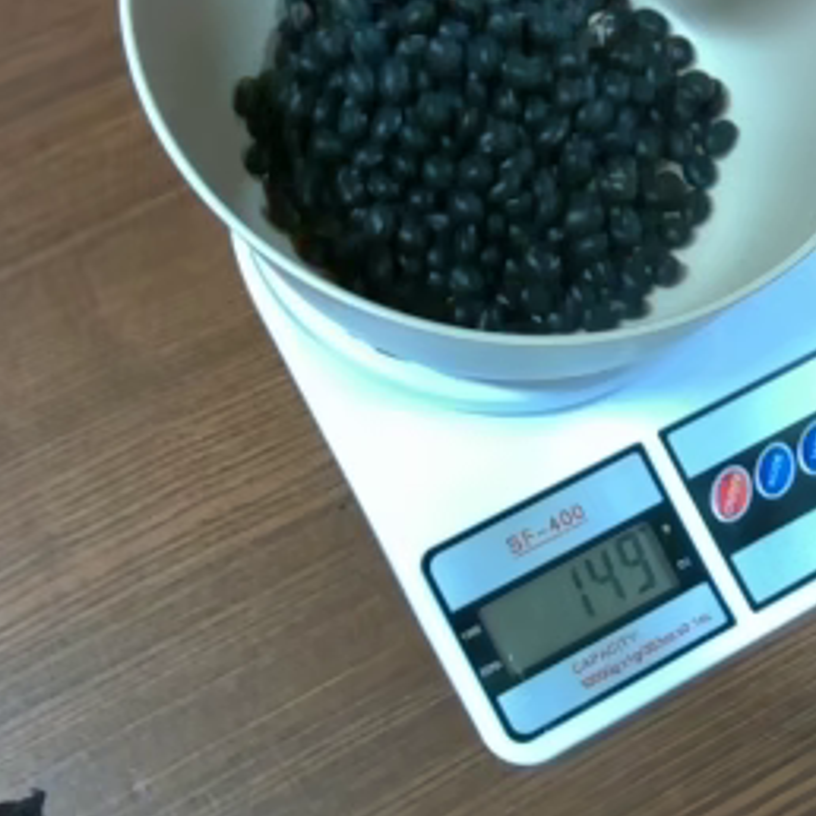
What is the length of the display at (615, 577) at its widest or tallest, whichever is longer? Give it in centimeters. Around 5.0 centimeters, longest side.
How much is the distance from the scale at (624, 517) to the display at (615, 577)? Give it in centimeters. Around 1.6 centimeters, point to point.
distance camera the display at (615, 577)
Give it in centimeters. 27.3 centimeters, roughly.
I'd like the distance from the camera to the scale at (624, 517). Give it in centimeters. Maybe 27.6 centimeters.
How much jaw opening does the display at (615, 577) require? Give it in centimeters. Around 2.0 centimeters, I'd say.
